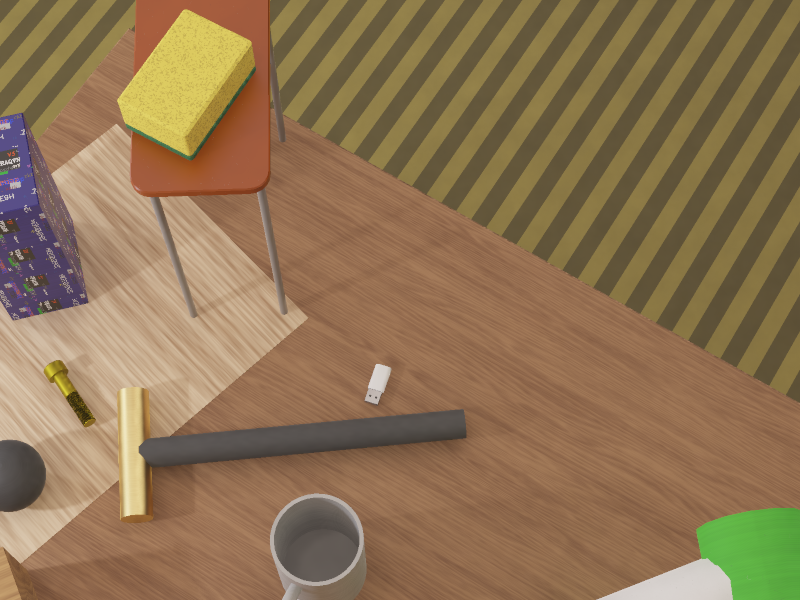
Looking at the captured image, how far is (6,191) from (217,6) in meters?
0.21

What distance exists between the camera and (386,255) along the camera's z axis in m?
1.33

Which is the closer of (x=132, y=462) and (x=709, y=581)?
(x=709, y=581)

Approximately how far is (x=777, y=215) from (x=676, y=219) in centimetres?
16.0

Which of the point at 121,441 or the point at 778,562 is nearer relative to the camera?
the point at 778,562

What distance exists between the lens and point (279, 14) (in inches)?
98.84

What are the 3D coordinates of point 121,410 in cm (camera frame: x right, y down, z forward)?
(-23.3, 9.2, 125.4)

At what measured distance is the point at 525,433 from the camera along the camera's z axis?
1271 mm

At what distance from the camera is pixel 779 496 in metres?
1.25

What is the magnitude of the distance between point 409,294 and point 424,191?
1.08 meters

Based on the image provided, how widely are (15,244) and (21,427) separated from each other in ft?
0.58

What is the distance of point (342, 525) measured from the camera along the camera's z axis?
120.5 cm

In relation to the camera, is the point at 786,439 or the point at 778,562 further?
the point at 786,439

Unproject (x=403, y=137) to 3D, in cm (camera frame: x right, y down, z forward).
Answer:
(0.6, -26.2, 242.0)

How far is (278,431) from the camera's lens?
124.6 cm

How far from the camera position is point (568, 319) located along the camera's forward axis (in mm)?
1311

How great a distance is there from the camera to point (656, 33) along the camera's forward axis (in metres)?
2.50

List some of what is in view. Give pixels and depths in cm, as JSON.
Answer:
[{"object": "hammer", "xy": [253, 443], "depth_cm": 124.1}, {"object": "sponge", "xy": [187, 84], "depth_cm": 103.8}]
